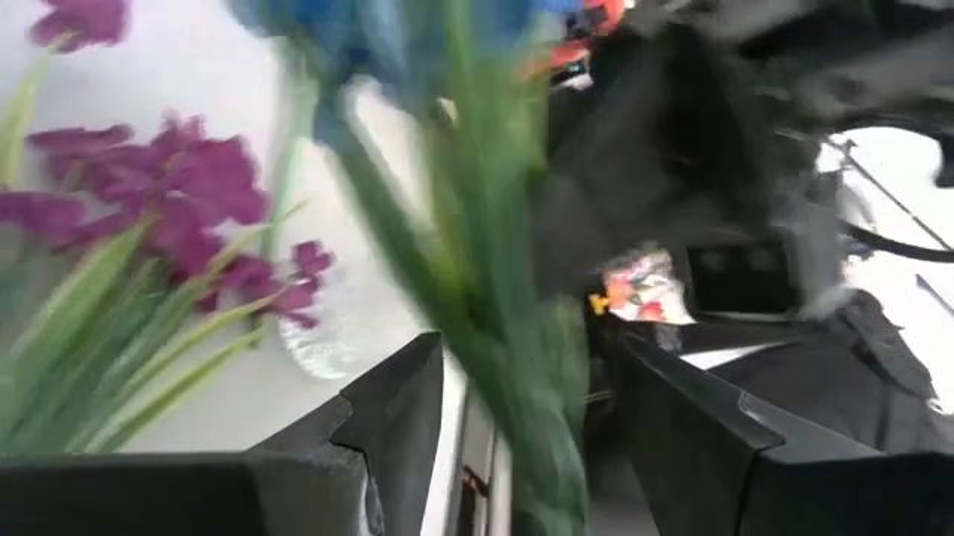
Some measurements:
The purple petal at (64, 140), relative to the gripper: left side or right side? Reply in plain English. For the purple petal at (64, 140), it's left.
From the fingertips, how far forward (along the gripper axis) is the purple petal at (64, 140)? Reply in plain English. Something like 96 mm.
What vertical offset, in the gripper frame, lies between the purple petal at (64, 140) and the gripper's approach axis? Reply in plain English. Should be 40 mm up.
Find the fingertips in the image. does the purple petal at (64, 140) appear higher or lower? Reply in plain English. The purple petal at (64, 140) is higher in the image.
